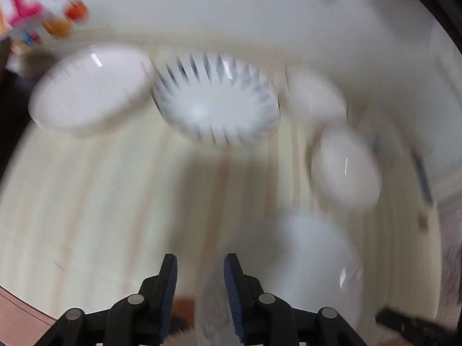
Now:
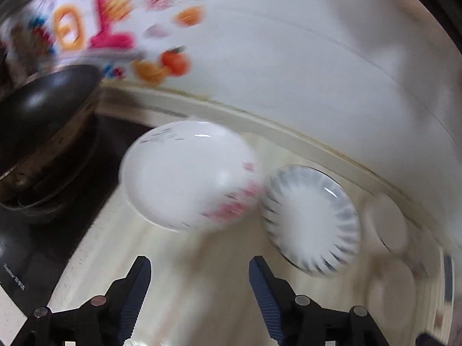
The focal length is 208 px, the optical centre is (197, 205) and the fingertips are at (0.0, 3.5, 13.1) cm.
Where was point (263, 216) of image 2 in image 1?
[161, 104]
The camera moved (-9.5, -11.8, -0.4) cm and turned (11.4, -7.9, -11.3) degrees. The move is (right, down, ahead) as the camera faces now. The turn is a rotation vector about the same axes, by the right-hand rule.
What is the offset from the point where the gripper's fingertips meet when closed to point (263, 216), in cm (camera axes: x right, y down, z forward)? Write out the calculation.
Same point in image 1: (161, 104)
Lens distortion: too large to triangulate
Depth by eye ≈ 32.8 cm
Right of the camera ≈ 10.8 cm
Down from the camera ≈ 1.8 cm
From the fingertips = (right, down, depth) − fingertips = (10.8, 1.8, 32.8) − (0.0, 3.5, 13.1) = (10.8, -1.7, 19.7) cm
Between the fingers? no
